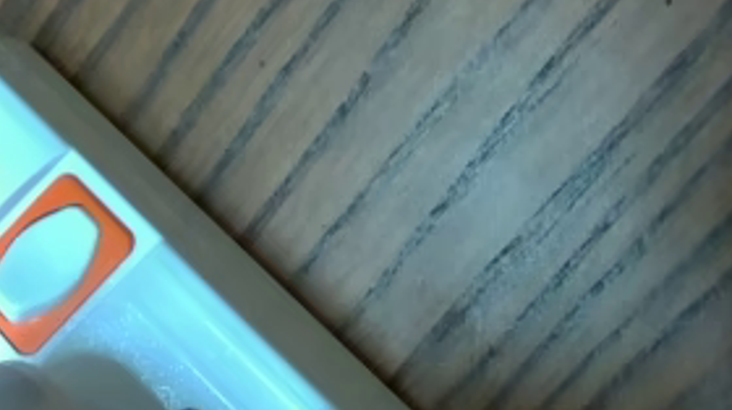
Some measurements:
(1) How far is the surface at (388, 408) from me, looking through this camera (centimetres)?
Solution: Somewhere near 11.1 centimetres.
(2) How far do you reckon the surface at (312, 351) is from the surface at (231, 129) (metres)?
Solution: ~0.036 metres
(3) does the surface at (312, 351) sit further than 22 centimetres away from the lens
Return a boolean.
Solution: False
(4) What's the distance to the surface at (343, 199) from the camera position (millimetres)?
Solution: Somewhere near 119 millimetres.
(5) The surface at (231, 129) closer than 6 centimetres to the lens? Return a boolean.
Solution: False
